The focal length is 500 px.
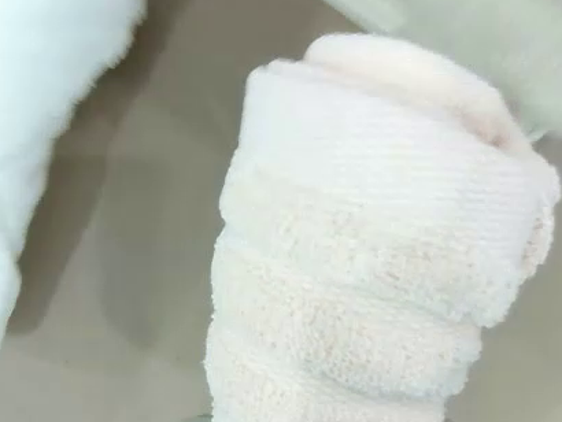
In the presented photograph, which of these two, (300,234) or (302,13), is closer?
(300,234)

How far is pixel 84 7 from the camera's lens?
167 mm

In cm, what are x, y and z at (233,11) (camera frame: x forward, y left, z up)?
(22.7, 2.4, 9.7)

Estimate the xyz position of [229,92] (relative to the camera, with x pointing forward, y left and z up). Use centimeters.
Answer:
(23.4, 2.5, 5.7)

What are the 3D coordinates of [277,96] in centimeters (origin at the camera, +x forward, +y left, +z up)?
(9.0, 0.1, 2.1)

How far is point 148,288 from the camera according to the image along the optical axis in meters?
0.249

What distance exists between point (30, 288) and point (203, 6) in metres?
0.171

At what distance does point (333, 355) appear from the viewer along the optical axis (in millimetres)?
84

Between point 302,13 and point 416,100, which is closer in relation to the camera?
point 416,100

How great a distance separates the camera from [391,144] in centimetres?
7.8

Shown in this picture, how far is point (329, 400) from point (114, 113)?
19.2cm

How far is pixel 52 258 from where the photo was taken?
24.4 cm

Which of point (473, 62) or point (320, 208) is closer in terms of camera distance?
point (320, 208)

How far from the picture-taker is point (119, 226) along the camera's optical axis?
0.243m

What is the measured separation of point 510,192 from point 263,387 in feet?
0.190

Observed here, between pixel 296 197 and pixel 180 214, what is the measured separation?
0.166 meters

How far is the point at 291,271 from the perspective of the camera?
8.7cm

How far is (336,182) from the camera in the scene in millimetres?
82

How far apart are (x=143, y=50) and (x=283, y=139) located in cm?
16.9

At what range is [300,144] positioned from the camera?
0.086 m

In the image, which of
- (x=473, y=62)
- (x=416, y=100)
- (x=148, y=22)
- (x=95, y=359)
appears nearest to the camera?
(x=416, y=100)

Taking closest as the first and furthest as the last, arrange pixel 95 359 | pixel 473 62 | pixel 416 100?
pixel 416 100
pixel 473 62
pixel 95 359

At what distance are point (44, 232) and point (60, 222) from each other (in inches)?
0.45
